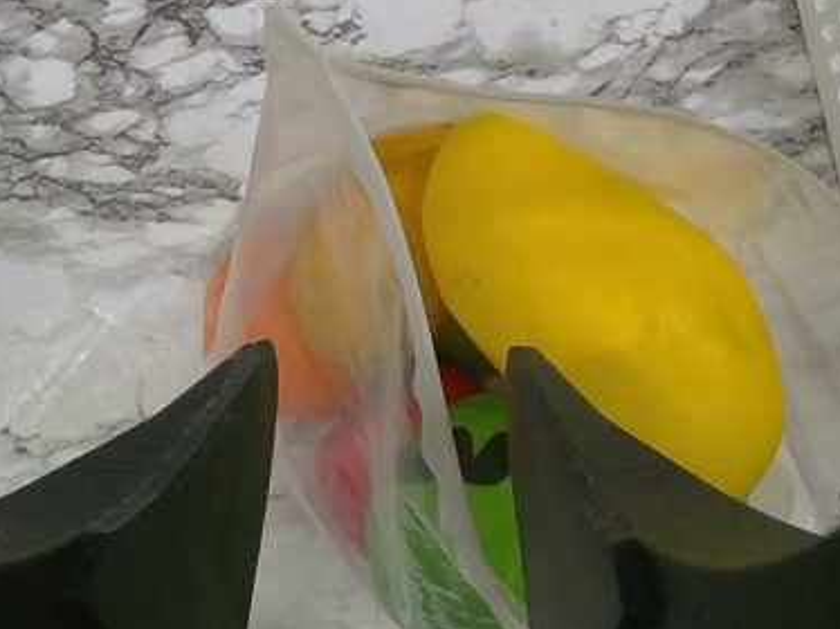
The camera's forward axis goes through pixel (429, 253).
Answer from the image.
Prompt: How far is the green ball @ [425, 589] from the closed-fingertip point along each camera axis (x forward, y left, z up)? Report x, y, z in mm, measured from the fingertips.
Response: [78, -6, -68]

